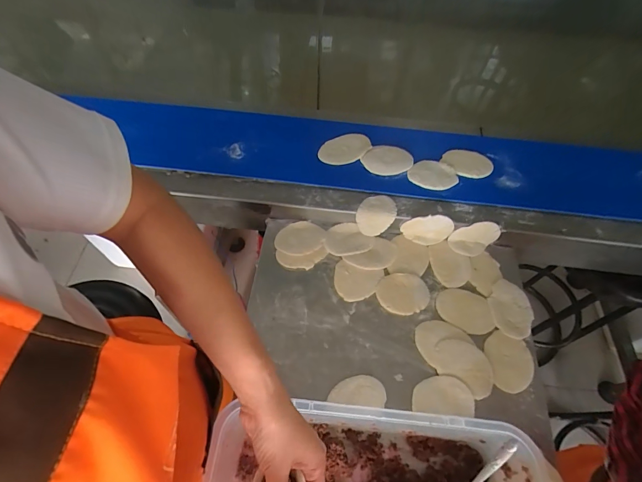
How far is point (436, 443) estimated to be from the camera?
0.499 metres

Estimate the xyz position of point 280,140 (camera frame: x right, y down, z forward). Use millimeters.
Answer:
(-85, -210, 724)

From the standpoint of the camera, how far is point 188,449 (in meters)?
0.348

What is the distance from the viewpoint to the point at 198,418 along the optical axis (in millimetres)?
386

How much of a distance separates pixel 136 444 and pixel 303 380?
1.201 ft

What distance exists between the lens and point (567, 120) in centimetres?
174.4

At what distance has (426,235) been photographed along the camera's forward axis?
0.661 meters

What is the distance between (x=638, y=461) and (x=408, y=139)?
58.6 centimetres

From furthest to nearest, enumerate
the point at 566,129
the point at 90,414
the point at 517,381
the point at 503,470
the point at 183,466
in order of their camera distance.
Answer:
the point at 566,129 > the point at 517,381 > the point at 503,470 > the point at 183,466 > the point at 90,414

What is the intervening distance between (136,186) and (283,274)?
14.39 inches

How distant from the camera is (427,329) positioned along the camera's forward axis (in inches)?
23.27

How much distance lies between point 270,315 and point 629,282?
0.781 meters

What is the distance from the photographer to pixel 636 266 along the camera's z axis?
25.71 inches

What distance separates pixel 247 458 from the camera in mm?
486

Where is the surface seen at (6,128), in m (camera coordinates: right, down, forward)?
(-0.173, -0.062, 0.191)

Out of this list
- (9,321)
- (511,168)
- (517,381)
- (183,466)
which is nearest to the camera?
(9,321)

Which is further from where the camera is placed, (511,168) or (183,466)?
(511,168)

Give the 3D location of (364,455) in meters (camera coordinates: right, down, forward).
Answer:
(0.062, 0.301, 0.489)

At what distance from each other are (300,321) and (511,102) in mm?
1760

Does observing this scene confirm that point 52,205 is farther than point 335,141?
No

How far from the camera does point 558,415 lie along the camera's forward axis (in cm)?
109.9
